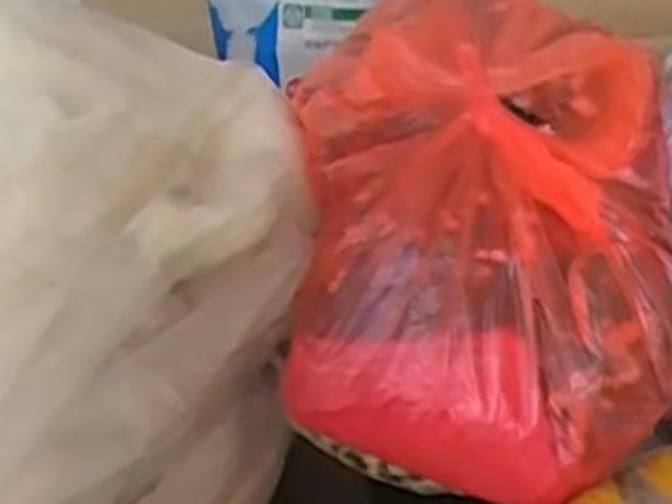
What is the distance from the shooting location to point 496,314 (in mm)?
694

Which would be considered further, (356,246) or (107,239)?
(356,246)

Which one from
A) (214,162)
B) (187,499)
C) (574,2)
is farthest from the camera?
(574,2)

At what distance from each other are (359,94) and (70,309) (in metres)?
0.258

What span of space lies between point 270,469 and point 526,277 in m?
0.289

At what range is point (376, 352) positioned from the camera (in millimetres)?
675

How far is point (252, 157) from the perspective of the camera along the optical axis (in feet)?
2.322

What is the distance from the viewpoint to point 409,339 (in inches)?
26.50

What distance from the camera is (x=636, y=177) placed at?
70.1cm

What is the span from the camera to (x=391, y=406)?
0.669 metres

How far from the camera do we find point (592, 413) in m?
0.673

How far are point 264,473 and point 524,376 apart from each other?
0.254 metres

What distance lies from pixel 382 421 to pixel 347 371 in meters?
0.040

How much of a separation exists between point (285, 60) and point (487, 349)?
467 millimetres

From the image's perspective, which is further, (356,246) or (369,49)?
(369,49)

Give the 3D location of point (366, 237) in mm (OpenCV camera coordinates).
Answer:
(20, -10, 673)

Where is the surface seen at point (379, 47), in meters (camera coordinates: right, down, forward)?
(0.033, -0.155, 0.760)

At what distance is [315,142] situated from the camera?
0.714 m

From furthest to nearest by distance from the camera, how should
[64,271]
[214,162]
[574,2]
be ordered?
[574,2] > [214,162] > [64,271]

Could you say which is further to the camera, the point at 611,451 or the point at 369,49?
the point at 369,49

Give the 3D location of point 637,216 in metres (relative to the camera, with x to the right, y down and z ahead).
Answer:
(0.201, -0.024, 0.689)

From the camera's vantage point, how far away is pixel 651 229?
693 mm

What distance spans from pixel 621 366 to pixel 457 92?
0.215 metres
